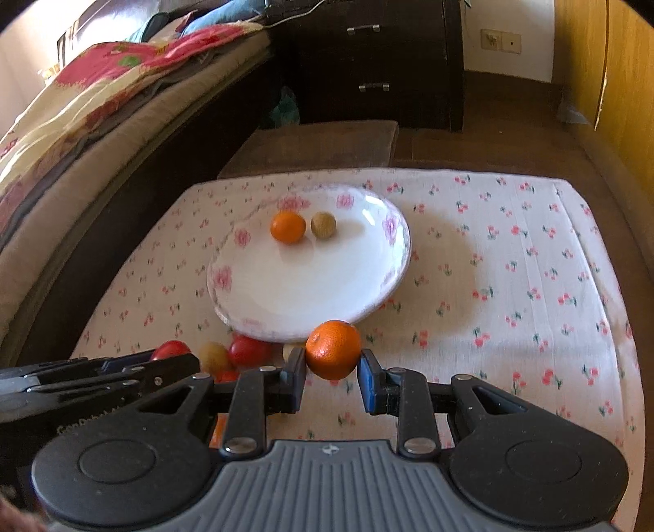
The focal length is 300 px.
- What distance separates the surface at column 445, row 158 from the dimpled orange @ column 333, row 349 (cm)? Digits only.
= 82
- How far off is the surface at column 83, row 156 from whoever took this picture (cm)? Digits only.
= 31
- distance camera the dimpled orange @ column 333, row 349
Report lengths in cm. Digits only.
= 13
- By what amount is the surface at column 161, row 269 deeper than the surface at column 431, row 228 (cm)? Digits only.
= 5
- The surface at column 111, row 342 from the surface at column 309, row 154, distance (cm)? Digits only.
= 38
- How far away does the surface at column 309, row 154 sit from the point where this was shot (cm)? Digits only.
= 44
